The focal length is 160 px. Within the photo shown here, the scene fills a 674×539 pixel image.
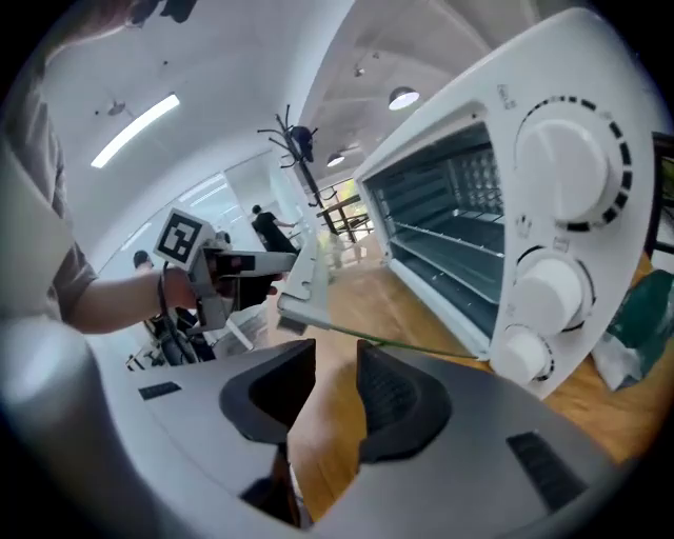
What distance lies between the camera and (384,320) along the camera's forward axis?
0.871 feet

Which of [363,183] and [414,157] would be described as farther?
[363,183]

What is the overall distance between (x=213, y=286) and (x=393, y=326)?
26.7 centimetres

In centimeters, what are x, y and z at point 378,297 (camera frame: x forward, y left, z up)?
(32.8, -8.6, -6.8)

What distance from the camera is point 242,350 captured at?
5.837 feet

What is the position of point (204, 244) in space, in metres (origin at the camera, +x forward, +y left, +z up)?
(0.160, 0.162, 0.025)

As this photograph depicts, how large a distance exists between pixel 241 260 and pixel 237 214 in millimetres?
2580

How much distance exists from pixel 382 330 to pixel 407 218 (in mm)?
263

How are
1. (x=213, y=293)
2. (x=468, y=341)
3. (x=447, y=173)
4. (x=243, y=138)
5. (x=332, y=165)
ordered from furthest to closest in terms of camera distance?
(x=332, y=165) → (x=243, y=138) → (x=447, y=173) → (x=213, y=293) → (x=468, y=341)

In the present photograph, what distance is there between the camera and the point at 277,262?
209mm

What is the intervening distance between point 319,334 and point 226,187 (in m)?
2.766

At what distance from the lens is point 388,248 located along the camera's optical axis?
1.263ft

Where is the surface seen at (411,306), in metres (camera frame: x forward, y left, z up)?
(0.261, -0.129, -0.073)

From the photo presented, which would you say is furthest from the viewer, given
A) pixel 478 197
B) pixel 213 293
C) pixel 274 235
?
pixel 274 235

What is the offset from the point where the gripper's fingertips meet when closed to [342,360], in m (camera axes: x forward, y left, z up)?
(0.125, -0.015, -0.099)

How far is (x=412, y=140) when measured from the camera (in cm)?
12.0

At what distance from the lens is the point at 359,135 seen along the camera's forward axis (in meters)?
3.944

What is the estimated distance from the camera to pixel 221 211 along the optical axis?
6.761 feet

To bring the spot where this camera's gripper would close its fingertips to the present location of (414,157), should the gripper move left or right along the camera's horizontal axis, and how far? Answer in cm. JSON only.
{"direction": "right", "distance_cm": 10.4}

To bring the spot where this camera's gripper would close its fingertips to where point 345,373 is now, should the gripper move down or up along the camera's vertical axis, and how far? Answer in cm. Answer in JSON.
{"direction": "down", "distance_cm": 10.7}

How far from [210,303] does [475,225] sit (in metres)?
0.457

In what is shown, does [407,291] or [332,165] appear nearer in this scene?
[407,291]

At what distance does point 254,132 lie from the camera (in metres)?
1.925

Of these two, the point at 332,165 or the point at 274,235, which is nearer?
the point at 274,235

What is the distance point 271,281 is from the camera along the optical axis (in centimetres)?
23.2

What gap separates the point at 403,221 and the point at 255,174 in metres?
3.003

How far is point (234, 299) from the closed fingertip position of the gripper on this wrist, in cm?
16.9
